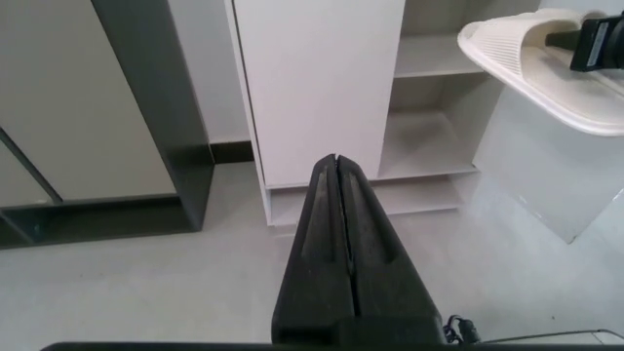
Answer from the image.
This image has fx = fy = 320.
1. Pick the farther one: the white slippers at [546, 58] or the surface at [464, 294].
surface at [464, 294]
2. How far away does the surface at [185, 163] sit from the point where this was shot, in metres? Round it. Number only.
0.74
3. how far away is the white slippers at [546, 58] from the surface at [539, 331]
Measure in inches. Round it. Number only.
21
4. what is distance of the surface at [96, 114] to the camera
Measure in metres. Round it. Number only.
0.55
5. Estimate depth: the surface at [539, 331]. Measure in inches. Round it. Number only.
24
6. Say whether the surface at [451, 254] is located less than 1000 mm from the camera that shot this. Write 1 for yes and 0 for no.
1
